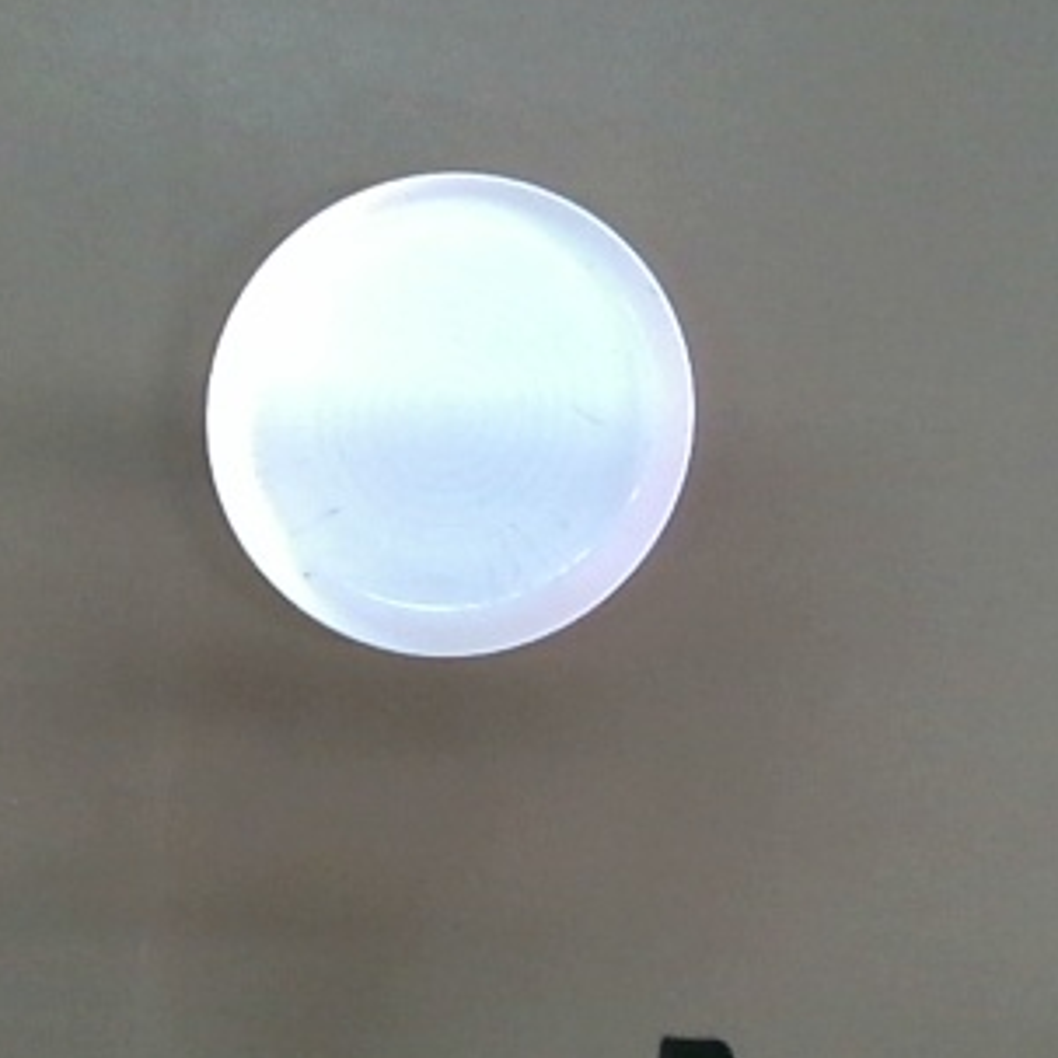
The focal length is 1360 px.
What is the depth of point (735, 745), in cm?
56.8
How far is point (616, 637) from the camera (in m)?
0.552
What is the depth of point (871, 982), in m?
0.602
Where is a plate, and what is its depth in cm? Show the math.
Pixel: (448, 399)
Endpoints: (207, 415), (693, 415)
Span in pixels = 693 - 207 = 486 px
Physical span ≈ 18.4 cm
Depth = focal length * physical span / span in pixels = 1360 * 18.4 / 486 = 51.5 cm
